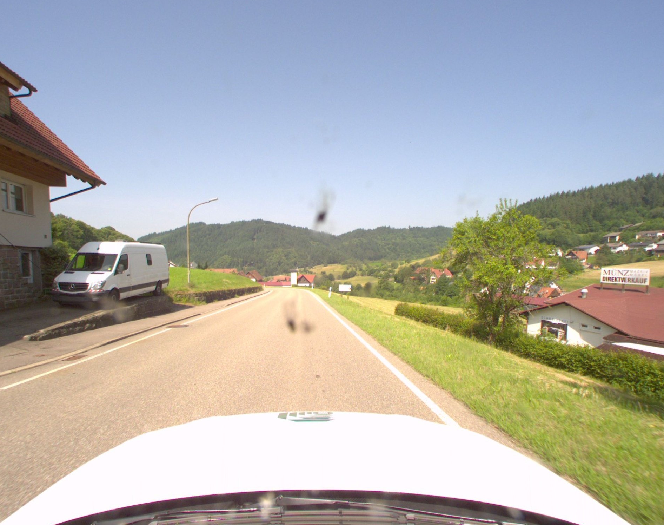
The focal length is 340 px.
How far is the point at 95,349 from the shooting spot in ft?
25.7

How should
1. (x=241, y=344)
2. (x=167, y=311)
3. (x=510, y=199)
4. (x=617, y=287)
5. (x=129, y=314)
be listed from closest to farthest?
(x=241, y=344)
(x=129, y=314)
(x=167, y=311)
(x=510, y=199)
(x=617, y=287)

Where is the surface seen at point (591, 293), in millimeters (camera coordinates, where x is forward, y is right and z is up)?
(37823, 26543, -3268)

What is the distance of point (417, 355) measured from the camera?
6.54 meters

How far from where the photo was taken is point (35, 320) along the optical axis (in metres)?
9.14

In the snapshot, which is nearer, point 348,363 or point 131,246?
point 348,363

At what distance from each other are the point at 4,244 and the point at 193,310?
8578 millimetres

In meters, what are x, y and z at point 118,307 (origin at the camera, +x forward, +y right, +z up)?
(12.45, -8.37, -1.72)

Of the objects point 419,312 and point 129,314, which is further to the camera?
point 419,312

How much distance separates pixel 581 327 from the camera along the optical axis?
31.7 m

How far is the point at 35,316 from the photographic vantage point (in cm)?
978

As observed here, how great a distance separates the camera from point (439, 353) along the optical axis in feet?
22.3

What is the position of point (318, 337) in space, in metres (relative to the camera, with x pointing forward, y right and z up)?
(9.23, -0.42, -2.04)

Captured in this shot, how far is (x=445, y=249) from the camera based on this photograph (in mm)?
19716

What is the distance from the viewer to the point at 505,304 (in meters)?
18.1

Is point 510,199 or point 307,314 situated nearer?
point 307,314

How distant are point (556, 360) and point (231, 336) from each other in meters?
19.5

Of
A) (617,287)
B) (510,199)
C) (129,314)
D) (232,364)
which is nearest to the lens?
(232,364)

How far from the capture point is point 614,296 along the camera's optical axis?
35.7m

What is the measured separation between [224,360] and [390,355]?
133 inches

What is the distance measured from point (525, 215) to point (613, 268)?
2519cm

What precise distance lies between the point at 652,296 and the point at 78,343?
1712 inches

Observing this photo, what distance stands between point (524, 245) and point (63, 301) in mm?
20960
